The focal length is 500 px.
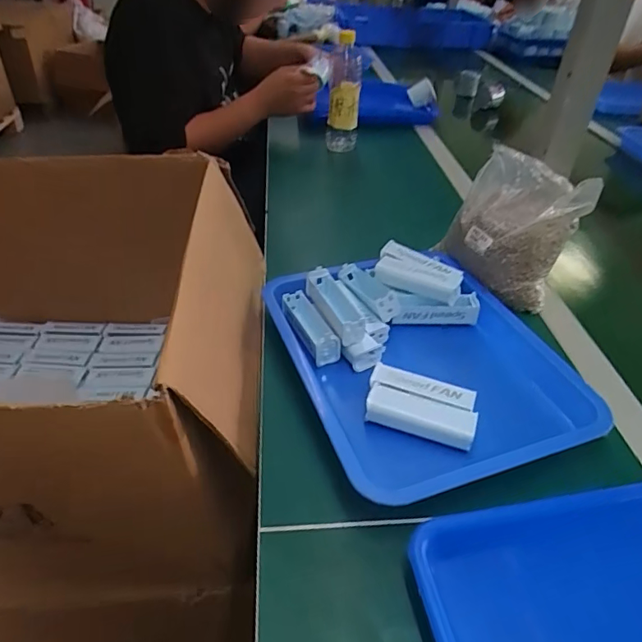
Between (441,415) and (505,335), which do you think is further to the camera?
(505,335)

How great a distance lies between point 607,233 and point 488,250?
135.7cm

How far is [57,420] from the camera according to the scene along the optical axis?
367mm

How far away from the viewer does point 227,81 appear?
4.062 feet

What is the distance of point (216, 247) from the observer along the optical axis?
54.4 cm

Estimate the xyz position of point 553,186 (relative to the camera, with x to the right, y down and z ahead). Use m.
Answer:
(0.285, -0.164, 0.615)

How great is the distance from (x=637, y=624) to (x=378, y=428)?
0.832 feet

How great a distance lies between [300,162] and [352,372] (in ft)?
2.328

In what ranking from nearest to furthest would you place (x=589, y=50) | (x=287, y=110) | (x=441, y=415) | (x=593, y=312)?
(x=441, y=415) < (x=589, y=50) < (x=287, y=110) < (x=593, y=312)

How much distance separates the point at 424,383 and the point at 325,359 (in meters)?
0.110

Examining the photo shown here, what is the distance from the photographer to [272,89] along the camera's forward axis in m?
1.073

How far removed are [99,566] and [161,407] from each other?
0.351 m

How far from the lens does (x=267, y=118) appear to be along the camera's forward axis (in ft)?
3.657

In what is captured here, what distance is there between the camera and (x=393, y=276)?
2.036 ft

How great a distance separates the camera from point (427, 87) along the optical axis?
1243 millimetres

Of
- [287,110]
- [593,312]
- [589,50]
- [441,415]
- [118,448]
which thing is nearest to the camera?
[118,448]

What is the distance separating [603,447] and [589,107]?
39.4 cm

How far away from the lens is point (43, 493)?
479 mm

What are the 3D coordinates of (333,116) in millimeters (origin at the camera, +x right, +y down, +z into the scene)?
(26, -418, 1029)

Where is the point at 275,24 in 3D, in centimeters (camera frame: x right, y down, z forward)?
(-19.7, -128.2, 216.7)

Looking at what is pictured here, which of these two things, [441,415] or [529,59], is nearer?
[441,415]

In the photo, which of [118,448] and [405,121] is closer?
[118,448]

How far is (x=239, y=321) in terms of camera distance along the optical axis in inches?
21.92
